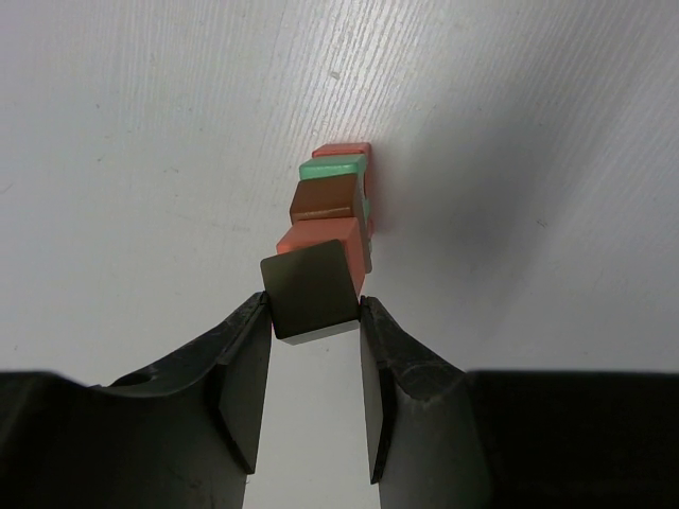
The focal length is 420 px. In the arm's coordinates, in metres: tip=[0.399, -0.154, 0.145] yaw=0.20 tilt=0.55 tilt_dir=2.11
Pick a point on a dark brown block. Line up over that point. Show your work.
Dark brown block: at (308, 281)
Spot straight below the gripper: (316, 305)
Gap right in the picture ≈ -0.001 m
Gap up in the picture ≈ 0.012 m
Picture right, in the arm's axes = (cos(yaw), sin(yaw)) = (cos(0.20), sin(0.20)) = (0.980, 0.199)
Picture up, in the arm's axes = (-sin(yaw), cos(yaw)) = (-0.199, 0.980)
Move = gap right · picture right + gap up · picture up = -0.001 · (0.980, 0.199) + 0.012 · (-0.199, 0.980) = (-0.003, 0.012) m
Goal = tip + move = (0.399, -0.154) + (-0.003, 0.012) = (0.396, -0.142) m
Distance to move = √((-0.003)² + 0.012²) = 0.012 m
Already lined up (within 0.02 m)? 0.012 < 0.02, so yes
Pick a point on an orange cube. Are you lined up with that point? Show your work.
Orange cube: at (312, 232)
Spot straight below the gripper: (316, 305)
Gap right in the picture ≈ -0.009 m
Gap up in the picture ≈ 0.017 m
Picture right, in the arm's axes = (cos(yaw), sin(yaw)) = (cos(0.20), sin(0.20)) = (0.980, 0.199)
Picture up, in the arm's axes = (-sin(yaw), cos(yaw)) = (-0.199, 0.980)
Move = gap right · picture right + gap up · picture up = -0.009 · (0.980, 0.199) + 0.017 · (-0.199, 0.980) = (-0.012, 0.015) m
Goal = tip + move = (0.399, -0.154) + (-0.012, 0.015) = (0.387, -0.139) m
Distance to move = √((-0.012)² + 0.015²) = 0.019 m
Lined up (within 0.02 m)? 0.019 < 0.02, so yes
